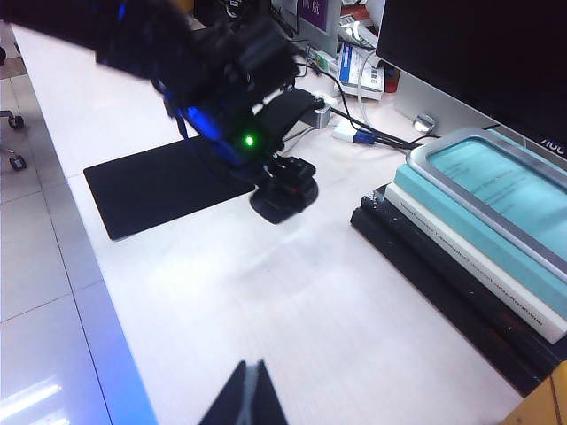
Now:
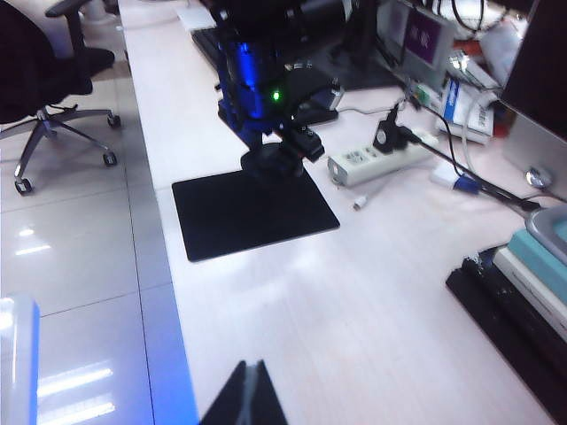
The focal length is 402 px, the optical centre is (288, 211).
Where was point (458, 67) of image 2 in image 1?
[351, 33]
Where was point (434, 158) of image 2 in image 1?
[335, 116]
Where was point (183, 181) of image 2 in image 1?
[95, 165]
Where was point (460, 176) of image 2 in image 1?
[357, 130]
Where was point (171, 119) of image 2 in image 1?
[74, 106]
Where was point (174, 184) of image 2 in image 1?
[85, 170]
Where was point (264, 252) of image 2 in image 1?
[186, 221]
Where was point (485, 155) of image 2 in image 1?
[379, 110]
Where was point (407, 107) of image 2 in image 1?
[308, 73]
